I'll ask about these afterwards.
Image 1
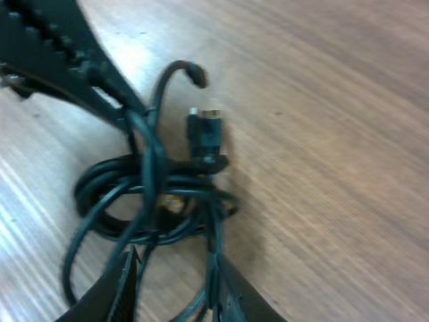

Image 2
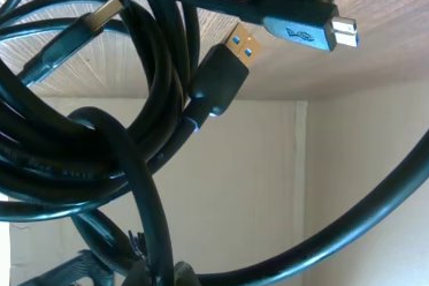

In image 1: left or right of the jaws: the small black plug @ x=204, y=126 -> right
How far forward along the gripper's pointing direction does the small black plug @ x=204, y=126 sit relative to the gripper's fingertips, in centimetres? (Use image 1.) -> 16.4
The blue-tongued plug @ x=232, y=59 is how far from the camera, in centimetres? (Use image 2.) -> 12.8
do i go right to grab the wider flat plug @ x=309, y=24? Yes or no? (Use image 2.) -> yes
